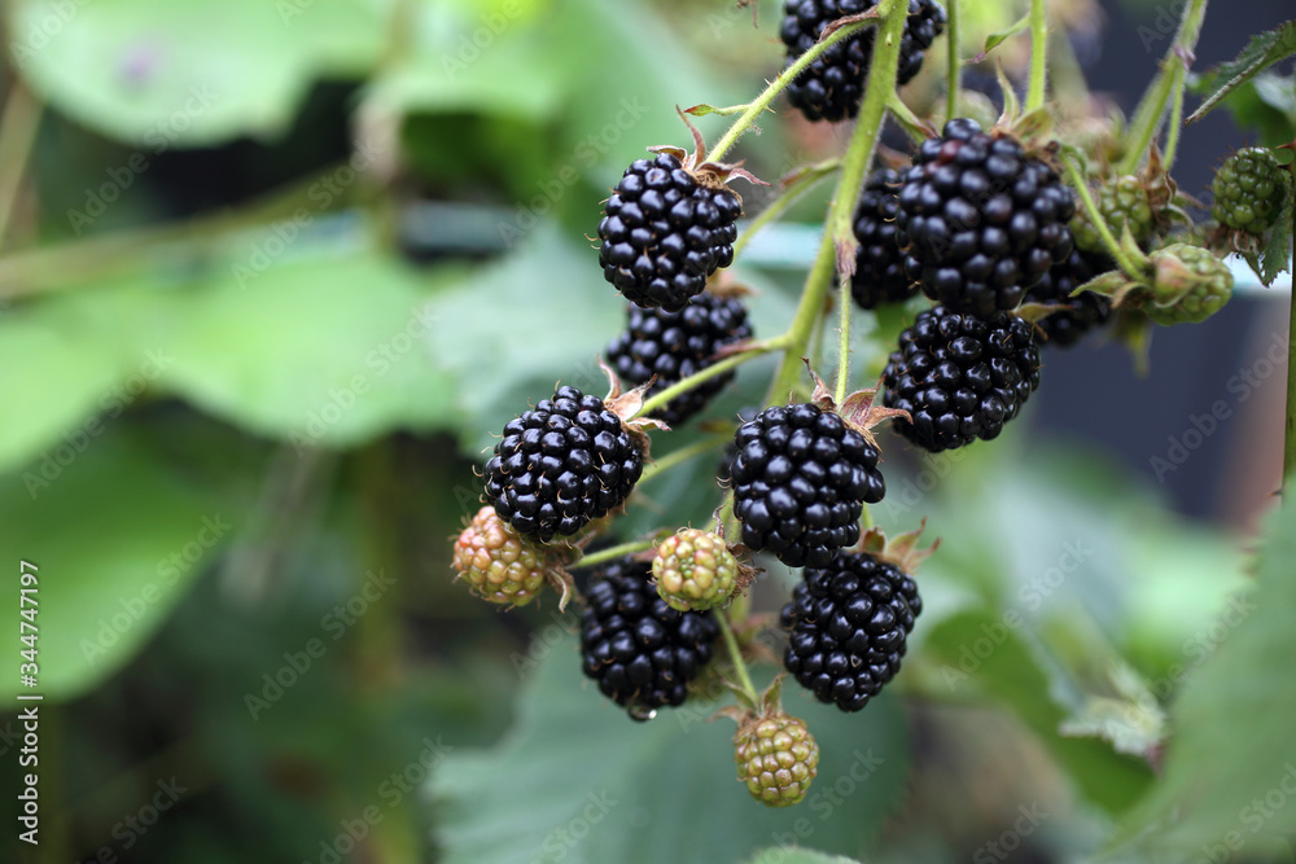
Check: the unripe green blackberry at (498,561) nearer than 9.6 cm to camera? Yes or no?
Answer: No.
